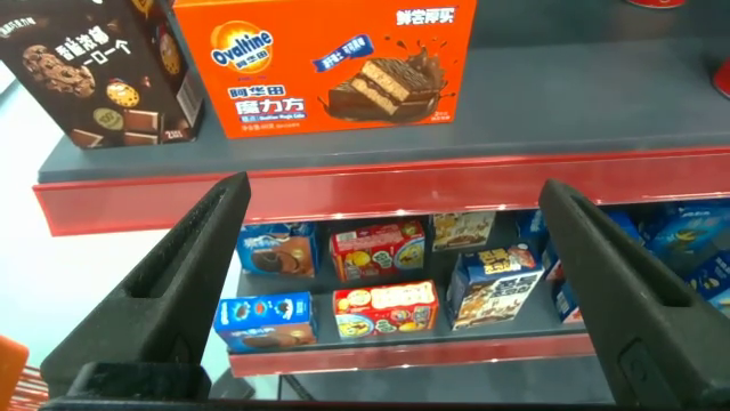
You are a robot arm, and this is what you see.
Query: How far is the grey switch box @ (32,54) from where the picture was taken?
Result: not found
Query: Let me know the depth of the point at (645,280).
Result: 0.086 m
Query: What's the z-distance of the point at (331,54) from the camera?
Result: 0.222 m
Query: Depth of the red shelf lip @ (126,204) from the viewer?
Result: 0.264 m
